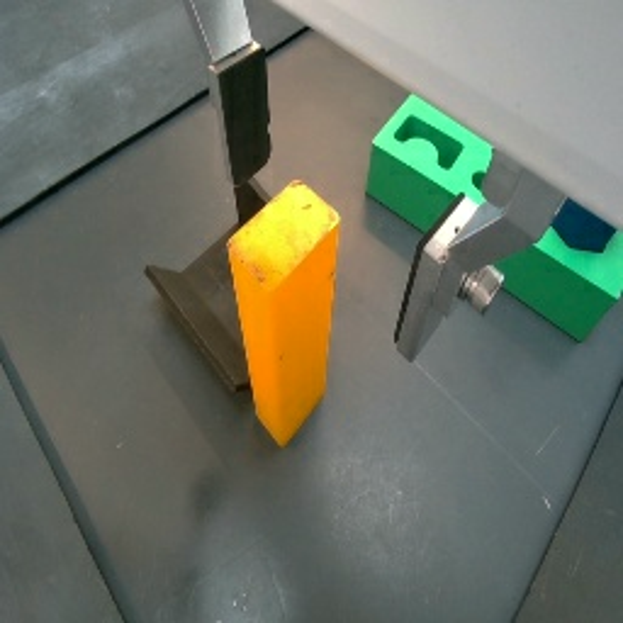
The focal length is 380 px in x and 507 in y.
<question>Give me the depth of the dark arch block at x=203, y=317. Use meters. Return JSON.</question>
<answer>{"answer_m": 0.316}</answer>
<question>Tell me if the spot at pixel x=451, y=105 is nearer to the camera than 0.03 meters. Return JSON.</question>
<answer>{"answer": false}</answer>
